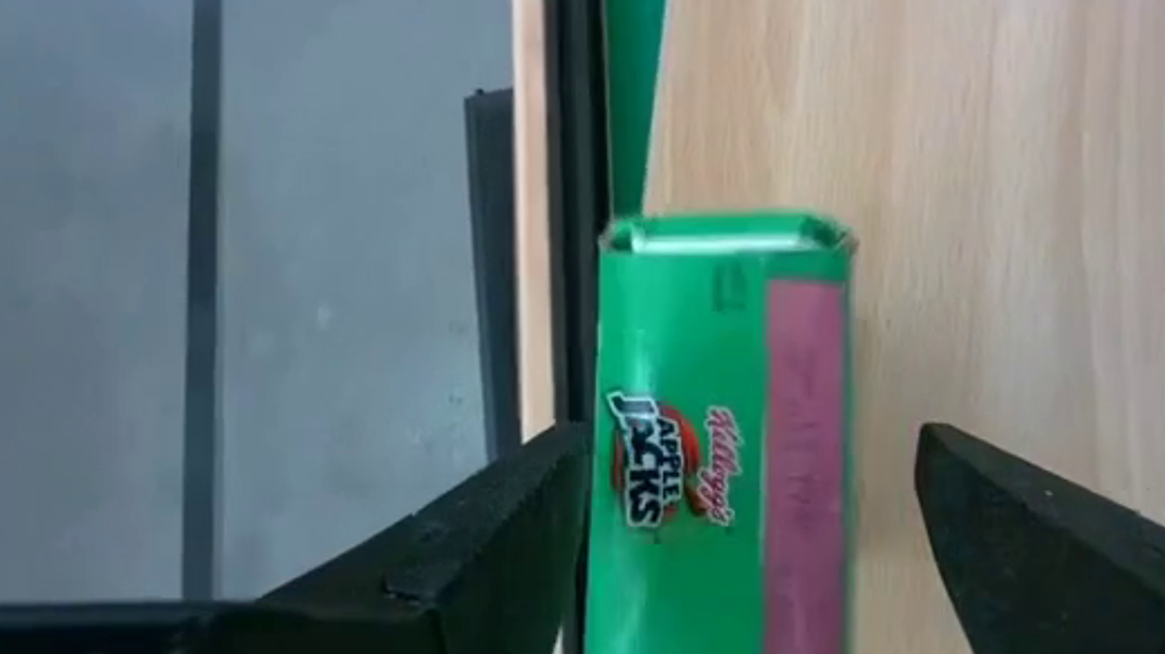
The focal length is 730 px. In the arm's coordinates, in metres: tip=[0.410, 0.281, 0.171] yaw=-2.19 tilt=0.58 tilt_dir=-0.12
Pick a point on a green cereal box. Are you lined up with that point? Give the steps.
Green cereal box: at (722, 466)
Where the gripper would land: (754, 453)
Error right in the picture ≈ -0.003 m
Error up in the picture ≈ -0.002 m
Picture right, in the arm's axes = (cos(yaw), sin(yaw)) = (cos(-2.19), sin(-2.19)) = (-0.580, -0.814)
Picture up, in the arm's axes = (-sin(yaw), cos(yaw)) = (0.814, -0.580)
Move = error right · picture right + error up · picture up = -0.003 · (-0.580, -0.814) + (-0.002) · (0.814, -0.580) = (0.000, 0.004) m
New position = tip + move = (0.410, 0.281) + (0.000, 0.004) = (0.410, 0.285) m
Distance to move = √(0.000² + 0.004²) = 0.004 m
Lined up (within 0.02 m)? 0.004 < 0.02, so yes
